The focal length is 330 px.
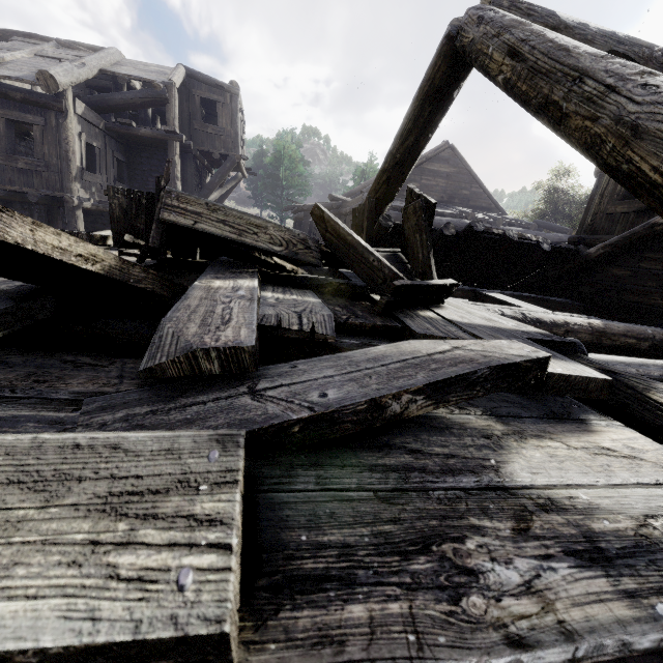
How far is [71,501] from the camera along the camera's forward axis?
0.56 meters

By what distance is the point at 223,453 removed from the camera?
27.1 inches

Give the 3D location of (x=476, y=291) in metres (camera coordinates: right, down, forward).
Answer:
(2.63, -0.73, 6.03)

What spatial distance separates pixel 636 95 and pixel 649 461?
166cm

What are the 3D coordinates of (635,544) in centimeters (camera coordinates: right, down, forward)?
(75, 53, 82)

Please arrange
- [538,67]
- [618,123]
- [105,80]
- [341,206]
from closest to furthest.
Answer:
[618,123] → [538,67] → [105,80] → [341,206]

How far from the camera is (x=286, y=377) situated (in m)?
1.18

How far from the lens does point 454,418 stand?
1.33 m

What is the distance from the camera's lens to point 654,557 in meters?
0.79

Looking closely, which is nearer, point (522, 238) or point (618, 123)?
point (618, 123)

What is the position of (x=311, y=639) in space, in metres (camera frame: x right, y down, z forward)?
(-0.03, 0.49, 0.53)

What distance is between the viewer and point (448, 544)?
2.43ft

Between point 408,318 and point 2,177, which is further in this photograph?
point 2,177

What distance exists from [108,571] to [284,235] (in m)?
2.16

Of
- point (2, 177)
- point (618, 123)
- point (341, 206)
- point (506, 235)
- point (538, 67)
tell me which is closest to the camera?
point (618, 123)

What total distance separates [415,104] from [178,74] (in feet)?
44.5

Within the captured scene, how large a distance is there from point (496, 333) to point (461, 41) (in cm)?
319

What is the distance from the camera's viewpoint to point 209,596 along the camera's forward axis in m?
0.44

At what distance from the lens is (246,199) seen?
3086 inches

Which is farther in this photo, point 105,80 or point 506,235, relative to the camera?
point 105,80

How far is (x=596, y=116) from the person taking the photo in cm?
172

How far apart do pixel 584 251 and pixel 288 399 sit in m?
8.09

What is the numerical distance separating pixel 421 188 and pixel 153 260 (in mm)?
17448
